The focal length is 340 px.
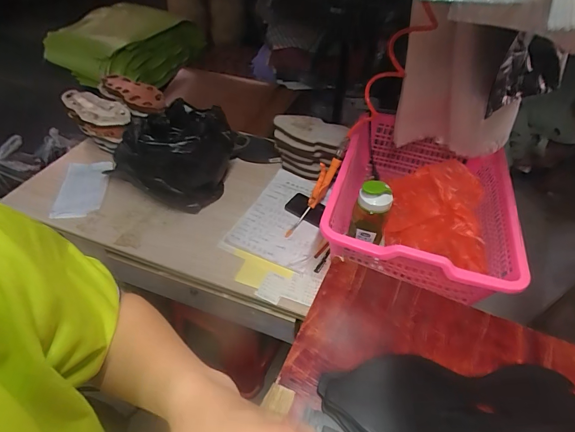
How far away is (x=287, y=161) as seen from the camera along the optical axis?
99.5 centimetres

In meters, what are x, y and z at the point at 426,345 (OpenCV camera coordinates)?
(0.191, 0.177, 0.461)

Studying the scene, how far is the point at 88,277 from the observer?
0.291 metres

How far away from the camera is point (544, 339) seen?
1.538 feet

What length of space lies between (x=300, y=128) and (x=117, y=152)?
1.560ft

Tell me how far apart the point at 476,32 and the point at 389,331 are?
1.650 ft

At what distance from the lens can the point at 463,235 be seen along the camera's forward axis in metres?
0.621

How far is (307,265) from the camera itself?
30.82 inches

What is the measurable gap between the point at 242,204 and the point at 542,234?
1782 mm

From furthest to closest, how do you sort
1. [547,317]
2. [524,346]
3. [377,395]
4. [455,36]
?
[547,317] → [455,36] → [524,346] → [377,395]

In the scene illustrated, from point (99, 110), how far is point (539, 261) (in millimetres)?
2166

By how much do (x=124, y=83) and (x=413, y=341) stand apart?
1.165m

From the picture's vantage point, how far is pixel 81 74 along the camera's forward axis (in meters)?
2.353

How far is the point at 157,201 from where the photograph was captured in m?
0.896

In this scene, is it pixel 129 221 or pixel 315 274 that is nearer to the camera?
pixel 315 274

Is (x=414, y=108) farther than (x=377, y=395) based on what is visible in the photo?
Yes

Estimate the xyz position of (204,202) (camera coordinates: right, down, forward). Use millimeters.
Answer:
(-213, -34, 866)

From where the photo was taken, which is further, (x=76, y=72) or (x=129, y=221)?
(x=76, y=72)

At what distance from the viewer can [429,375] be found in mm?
422

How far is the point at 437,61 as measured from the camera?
636 mm

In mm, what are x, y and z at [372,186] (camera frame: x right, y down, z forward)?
(160, -56, 629)

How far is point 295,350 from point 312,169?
612mm

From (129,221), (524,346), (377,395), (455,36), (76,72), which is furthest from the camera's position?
(76,72)
